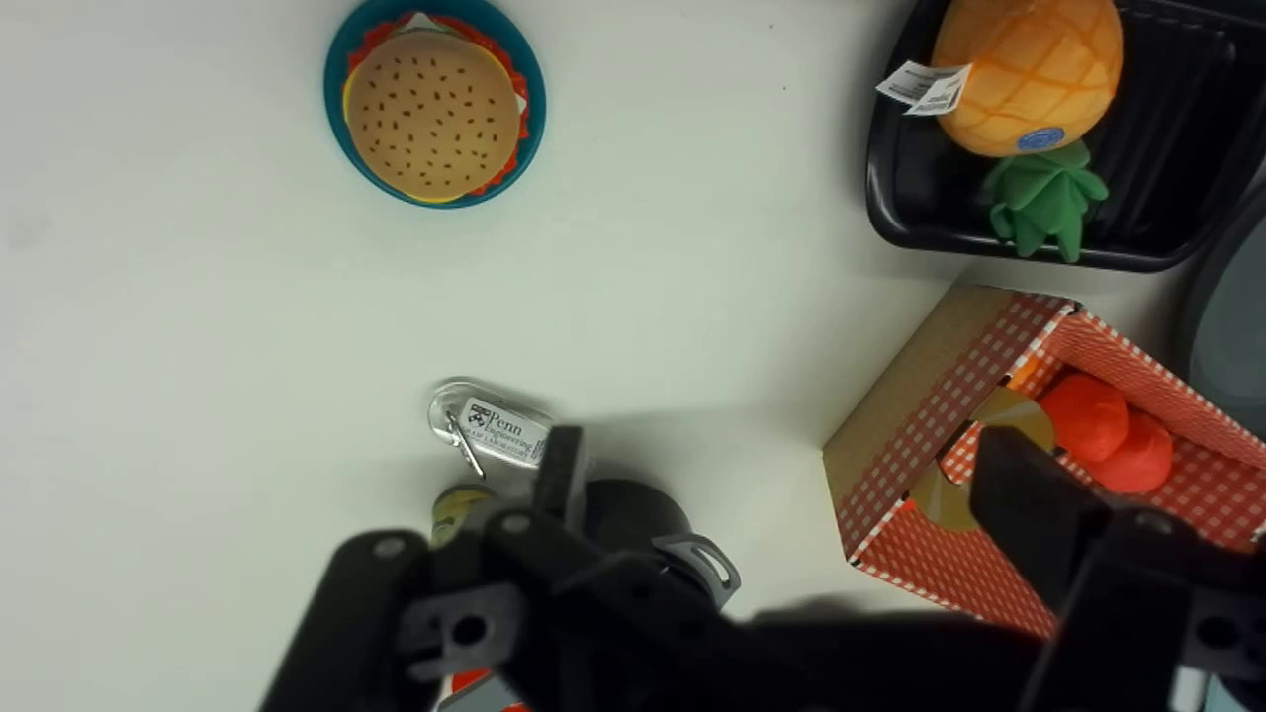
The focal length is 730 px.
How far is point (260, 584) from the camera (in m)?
0.452
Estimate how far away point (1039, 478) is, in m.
0.134
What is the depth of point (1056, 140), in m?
0.336
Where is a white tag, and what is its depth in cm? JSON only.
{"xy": [925, 87], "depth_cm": 30.5}
